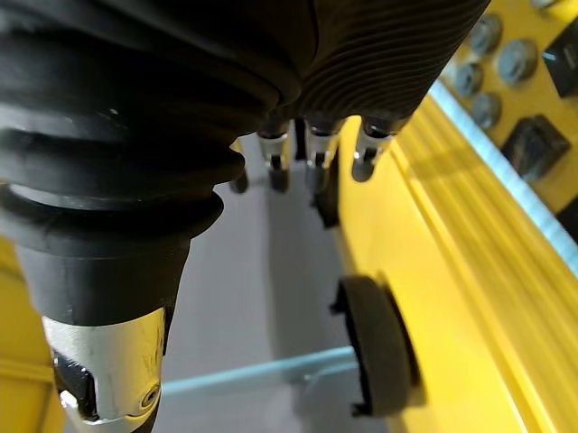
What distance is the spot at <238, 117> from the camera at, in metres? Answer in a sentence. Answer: Looking through the camera, the spot at <238, 117> is about 0.061 m away.
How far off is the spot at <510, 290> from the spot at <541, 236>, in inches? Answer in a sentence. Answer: The spot at <541, 236> and the spot at <510, 290> sit about 2.2 in from each other.
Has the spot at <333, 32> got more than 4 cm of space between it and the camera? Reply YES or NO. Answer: YES
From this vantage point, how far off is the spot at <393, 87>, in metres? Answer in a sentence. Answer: From the lens, the spot at <393, 87> is about 0.084 m away.
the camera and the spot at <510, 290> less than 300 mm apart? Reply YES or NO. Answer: YES
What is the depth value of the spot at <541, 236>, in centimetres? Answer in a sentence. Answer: Seen from the camera, the spot at <541, 236> lies at a depth of 18.1 cm.
